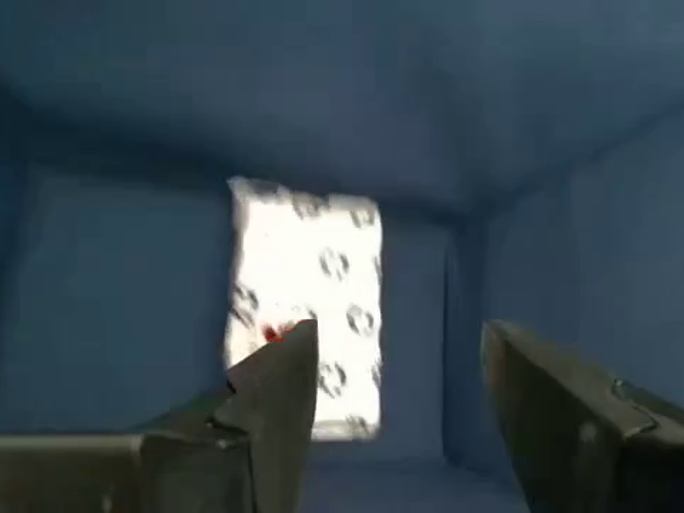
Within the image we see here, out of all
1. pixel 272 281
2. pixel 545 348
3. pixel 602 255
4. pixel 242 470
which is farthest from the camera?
pixel 272 281

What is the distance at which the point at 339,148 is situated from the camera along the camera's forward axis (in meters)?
0.324

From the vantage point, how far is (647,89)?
255 millimetres

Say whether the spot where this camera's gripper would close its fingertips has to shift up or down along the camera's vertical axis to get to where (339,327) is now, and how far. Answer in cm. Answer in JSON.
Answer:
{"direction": "down", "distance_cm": 3.5}

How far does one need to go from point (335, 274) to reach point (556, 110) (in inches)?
7.64

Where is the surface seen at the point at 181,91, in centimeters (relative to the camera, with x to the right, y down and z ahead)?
(-9.1, -9.4, 26.9)

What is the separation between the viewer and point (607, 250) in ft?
0.928

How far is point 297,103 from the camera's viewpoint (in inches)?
11.08

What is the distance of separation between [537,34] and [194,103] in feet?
0.632

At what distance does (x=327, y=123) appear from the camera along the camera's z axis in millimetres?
299

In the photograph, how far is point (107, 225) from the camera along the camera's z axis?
343mm

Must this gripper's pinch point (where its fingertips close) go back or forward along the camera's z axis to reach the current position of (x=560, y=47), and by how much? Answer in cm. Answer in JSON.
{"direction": "forward", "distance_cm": 12.9}

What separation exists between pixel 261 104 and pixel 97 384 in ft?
0.708

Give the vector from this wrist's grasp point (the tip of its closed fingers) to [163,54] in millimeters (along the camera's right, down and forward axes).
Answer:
(-106, -124, 135)

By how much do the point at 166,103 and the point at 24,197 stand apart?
0.120 m

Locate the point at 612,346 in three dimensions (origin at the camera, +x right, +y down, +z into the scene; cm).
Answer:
(16.0, 5.4, 26.9)

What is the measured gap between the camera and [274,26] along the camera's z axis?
228 mm

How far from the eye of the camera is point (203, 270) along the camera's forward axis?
0.357 m

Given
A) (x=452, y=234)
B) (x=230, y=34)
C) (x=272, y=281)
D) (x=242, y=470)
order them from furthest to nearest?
(x=452, y=234) → (x=272, y=281) → (x=230, y=34) → (x=242, y=470)

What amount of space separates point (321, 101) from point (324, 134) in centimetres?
3.2

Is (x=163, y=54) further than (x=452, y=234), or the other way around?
(x=452, y=234)

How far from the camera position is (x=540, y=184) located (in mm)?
336

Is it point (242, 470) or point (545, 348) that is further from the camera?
point (545, 348)

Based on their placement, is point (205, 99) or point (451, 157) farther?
point (451, 157)

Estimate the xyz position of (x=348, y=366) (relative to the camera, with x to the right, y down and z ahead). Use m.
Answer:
(0.005, 0.085, 0.357)

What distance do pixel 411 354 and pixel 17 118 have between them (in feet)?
1.047

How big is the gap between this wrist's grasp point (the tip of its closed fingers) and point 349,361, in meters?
0.257
